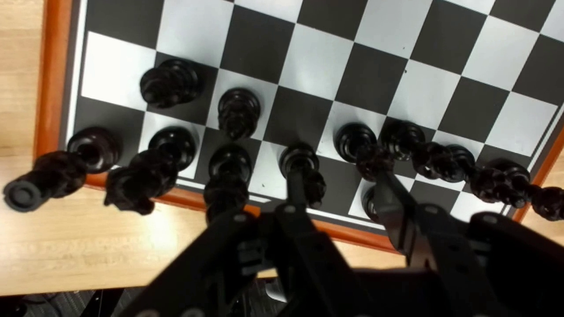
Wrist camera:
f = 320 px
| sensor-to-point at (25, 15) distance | 20.4 cm |
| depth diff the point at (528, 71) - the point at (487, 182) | 3.0 cm |
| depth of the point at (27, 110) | 22.3 cm |
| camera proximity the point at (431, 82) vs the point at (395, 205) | The point at (395, 205) |
